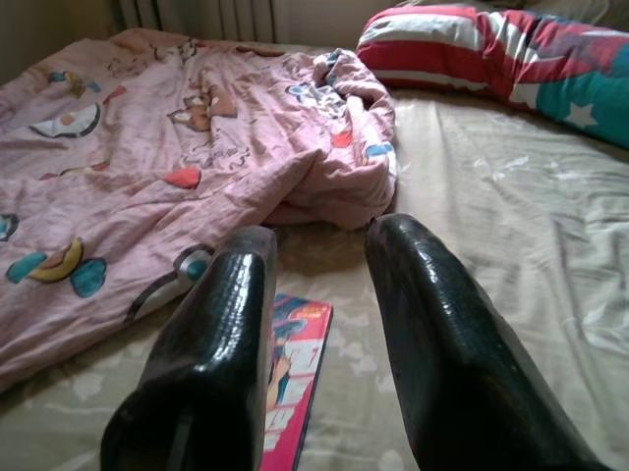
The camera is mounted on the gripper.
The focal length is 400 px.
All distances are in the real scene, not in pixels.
Euclidean distance the spot at pixel (22,257) to the spot at pixel (183,309):
53.3 cm.
depth to the spot at pixel (193,68):
113.7 cm.
lens-to-spot at pixel (22,257) distance:
48.3 cm.
farther from lens, the spot at pixel (183,309) or the spot at pixel (373,93):
The spot at pixel (373,93).
